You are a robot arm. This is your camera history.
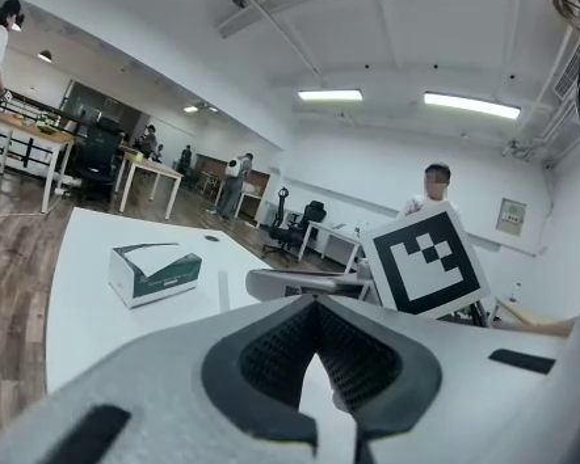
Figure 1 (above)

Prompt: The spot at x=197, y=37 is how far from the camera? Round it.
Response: about 2.3 meters

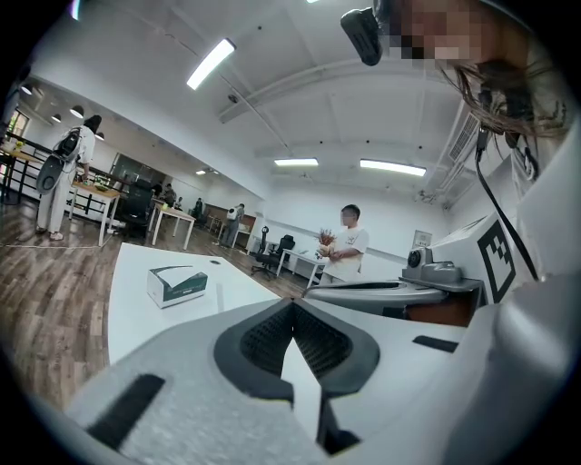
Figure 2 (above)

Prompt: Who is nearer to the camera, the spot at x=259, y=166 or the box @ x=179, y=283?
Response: the box @ x=179, y=283

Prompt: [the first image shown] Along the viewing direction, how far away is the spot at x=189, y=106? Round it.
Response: about 4.9 meters

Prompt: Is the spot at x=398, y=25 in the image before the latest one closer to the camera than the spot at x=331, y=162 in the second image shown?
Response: yep

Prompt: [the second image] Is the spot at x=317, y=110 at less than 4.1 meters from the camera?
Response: yep

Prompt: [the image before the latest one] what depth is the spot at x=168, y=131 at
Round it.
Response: about 4.9 meters

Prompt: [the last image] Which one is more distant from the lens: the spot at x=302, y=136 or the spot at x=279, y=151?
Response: the spot at x=279, y=151

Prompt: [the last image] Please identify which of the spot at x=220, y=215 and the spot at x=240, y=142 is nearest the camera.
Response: the spot at x=240, y=142

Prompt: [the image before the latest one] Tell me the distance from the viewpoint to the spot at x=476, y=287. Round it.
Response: about 0.1 meters

